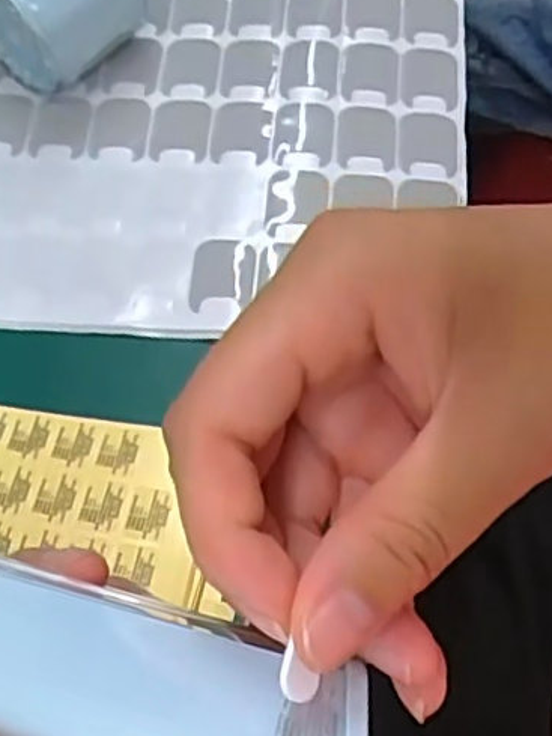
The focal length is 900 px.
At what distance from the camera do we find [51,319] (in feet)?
1.149

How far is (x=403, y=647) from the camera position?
169 mm

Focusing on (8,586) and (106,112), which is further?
(106,112)

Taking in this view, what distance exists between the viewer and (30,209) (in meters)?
0.379

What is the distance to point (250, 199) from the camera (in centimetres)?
37.7

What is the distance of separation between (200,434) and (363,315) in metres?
0.036

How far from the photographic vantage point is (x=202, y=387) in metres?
0.161

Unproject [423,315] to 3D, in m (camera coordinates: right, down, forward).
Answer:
(0.026, -0.009, 0.165)

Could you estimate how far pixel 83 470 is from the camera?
1.039ft

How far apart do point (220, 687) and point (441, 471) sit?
57 mm

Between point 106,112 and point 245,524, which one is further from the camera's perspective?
point 106,112

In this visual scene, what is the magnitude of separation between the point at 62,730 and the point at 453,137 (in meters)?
0.315

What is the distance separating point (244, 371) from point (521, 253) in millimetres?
55

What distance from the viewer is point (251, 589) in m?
0.158

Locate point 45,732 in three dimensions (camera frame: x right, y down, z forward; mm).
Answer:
(-40, 63, 148)

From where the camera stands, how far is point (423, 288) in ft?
0.540

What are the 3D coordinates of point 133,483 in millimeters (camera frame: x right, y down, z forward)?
(-50, 41, 312)

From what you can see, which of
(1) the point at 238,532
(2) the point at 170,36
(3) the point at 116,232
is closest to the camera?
(1) the point at 238,532

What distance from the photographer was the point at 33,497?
311 millimetres

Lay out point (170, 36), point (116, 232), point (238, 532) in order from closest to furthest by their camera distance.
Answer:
point (238, 532), point (116, 232), point (170, 36)

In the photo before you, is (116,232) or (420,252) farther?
(116,232)

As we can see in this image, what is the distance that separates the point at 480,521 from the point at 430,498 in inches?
0.44

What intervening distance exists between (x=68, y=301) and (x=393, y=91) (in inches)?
6.66
